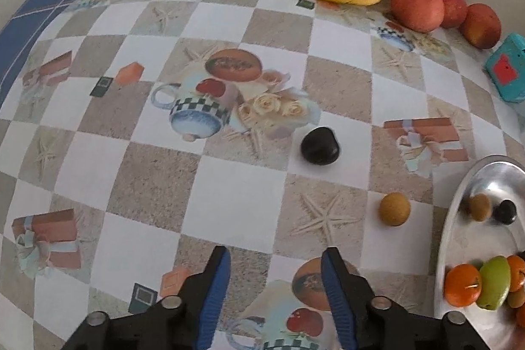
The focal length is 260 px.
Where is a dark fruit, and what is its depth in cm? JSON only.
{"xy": [319, 148], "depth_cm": 18.6}
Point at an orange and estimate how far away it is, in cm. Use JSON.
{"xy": [461, 285], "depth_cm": 15.6}
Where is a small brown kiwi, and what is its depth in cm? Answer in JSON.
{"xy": [477, 204], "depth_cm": 18.5}
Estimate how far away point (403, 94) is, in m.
0.231
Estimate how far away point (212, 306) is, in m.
0.077
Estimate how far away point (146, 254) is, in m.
0.171
